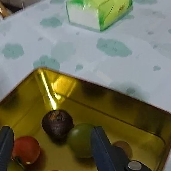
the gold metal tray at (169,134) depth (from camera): 16.3 centimeters
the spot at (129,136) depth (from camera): 19.5 centimeters
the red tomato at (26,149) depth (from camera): 16.9 centimeters
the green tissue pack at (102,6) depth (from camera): 32.9 centimeters
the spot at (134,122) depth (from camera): 19.4 centimeters
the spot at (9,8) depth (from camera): 208.1 centimeters
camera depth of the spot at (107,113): 21.1 centimeters
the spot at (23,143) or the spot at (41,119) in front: The spot at (23,143)
